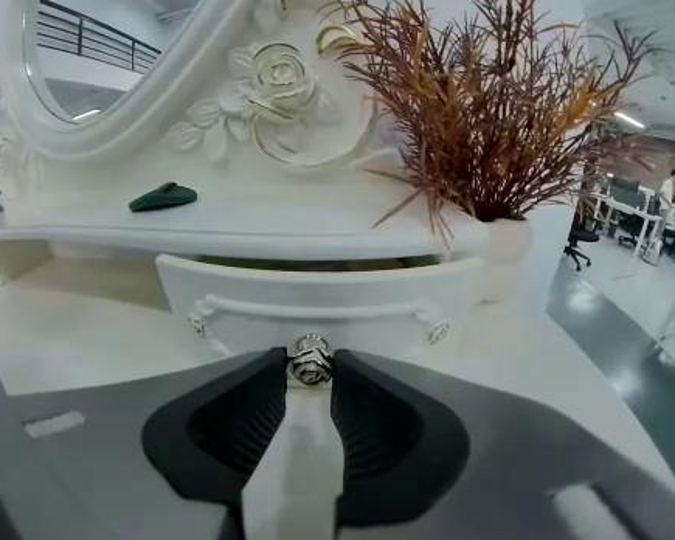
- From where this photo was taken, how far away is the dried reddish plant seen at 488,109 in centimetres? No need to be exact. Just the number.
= 11
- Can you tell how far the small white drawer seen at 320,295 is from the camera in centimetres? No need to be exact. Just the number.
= 11
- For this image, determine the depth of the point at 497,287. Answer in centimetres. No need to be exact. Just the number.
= 19
